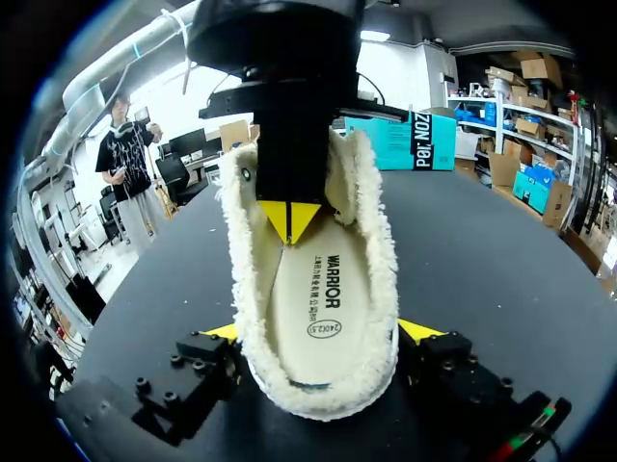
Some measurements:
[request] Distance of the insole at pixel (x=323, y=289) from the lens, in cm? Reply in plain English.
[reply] The insole at pixel (x=323, y=289) lies at roughly 11.2 centimetres from the camera.
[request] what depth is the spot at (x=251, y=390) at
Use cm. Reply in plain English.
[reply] The camera is separated from the spot at (x=251, y=390) by 8.7 centimetres.
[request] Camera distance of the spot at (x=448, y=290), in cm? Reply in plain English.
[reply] Looking through the camera, the spot at (x=448, y=290) is about 13.2 centimetres away.
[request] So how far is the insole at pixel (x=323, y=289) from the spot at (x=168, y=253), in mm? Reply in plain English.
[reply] The vector from the insole at pixel (x=323, y=289) to the spot at (x=168, y=253) has a length of 236 millimetres.
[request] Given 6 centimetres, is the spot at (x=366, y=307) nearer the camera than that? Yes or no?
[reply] No
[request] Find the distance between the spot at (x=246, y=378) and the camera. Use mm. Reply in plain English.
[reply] The spot at (x=246, y=378) sits 91 millimetres from the camera.
